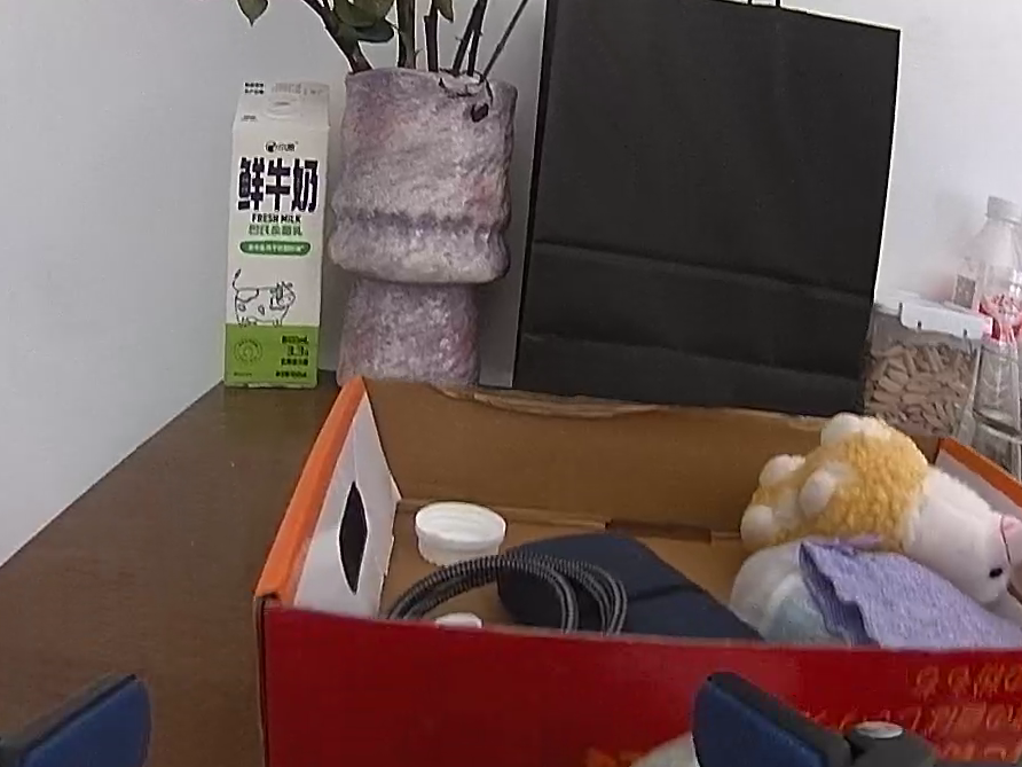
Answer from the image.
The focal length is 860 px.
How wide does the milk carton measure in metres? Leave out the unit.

0.069

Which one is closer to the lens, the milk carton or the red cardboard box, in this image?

red cardboard box

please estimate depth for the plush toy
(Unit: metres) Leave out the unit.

0.322

